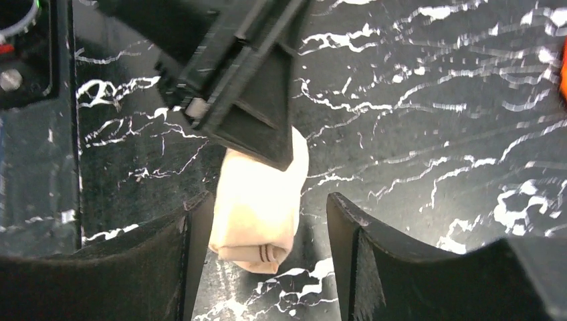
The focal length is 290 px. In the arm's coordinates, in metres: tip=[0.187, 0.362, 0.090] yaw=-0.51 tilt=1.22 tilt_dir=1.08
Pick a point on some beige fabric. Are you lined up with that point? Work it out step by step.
Beige fabric: pixel (259, 190)
Spot straight below the gripper: (273, 208)
Gap right in the image ~ -0.009 m
Gap up in the image ~ 0.011 m
Image right, in the arm's axes = (cos(yaw), sin(yaw)) = (cos(-0.51), sin(-0.51)) = (0.873, -0.488)
Image up, in the arm's axes = (-sin(yaw), cos(yaw)) = (0.488, 0.873)
Move = gap right * image right + gap up * image up = -0.009 * (0.873, -0.488) + 0.011 * (0.488, 0.873) = (-0.002, 0.014) m
Target = tip + move = (0.187, 0.362) + (-0.002, 0.014) = (0.185, 0.376) m
Distance to move = sqrt((-0.002)**2 + 0.014**2) = 0.014 m
Lined up (within 0.02 m)? 0.014 < 0.02, so yes
